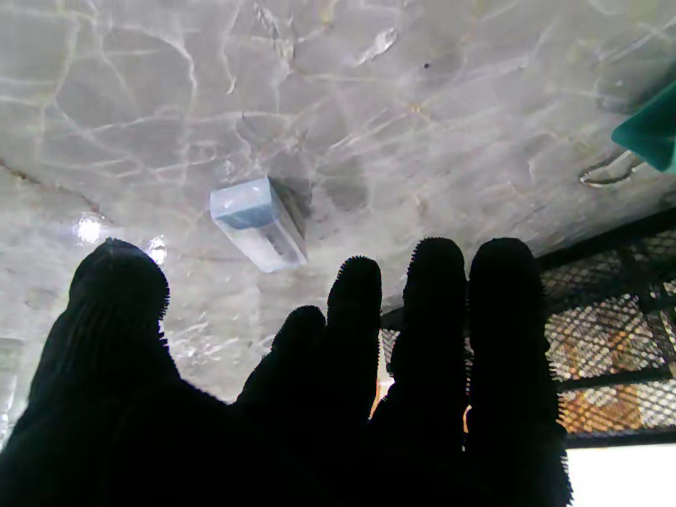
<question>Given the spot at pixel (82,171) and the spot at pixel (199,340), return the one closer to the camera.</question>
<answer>the spot at pixel (82,171)</answer>
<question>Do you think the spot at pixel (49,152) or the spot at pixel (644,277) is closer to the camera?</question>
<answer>the spot at pixel (49,152)</answer>
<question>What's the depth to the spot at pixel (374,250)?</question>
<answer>roughly 18.7 cm</answer>
